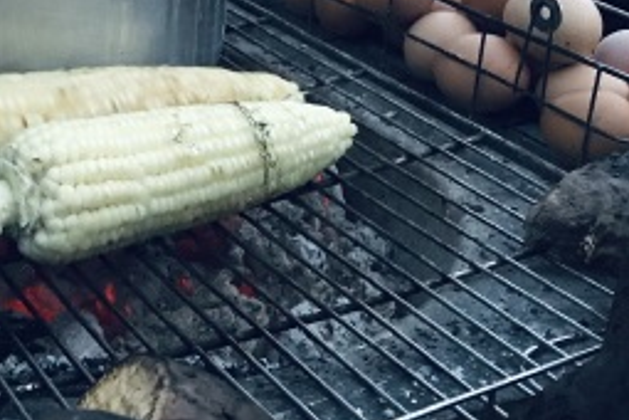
Operator: Estimate the camera's range to the brown egg at x=482, y=72. In inches, please. No need to be exact. Reply in plain English.
Robot: The brown egg at x=482, y=72 sits about 37 inches away.
Operator: Please check if the brown egg at x=482, y=72's width goes beyond 1.2 inches. Write 1 for yes and 0 for no.
Robot: 1
Operator: Looking at this photo, what's the depth of the egg at x=590, y=124 (inches)? No need to be exact. Reply in plain English.
Robot: The camera is 34 inches from the egg at x=590, y=124.
Operator: Please give distance of the egg at x=590, y=124 from the metal wire grate at x=228, y=295. In inches, please. No need to be exact. Reply in plain English.
Robot: My estimate is 8 inches.
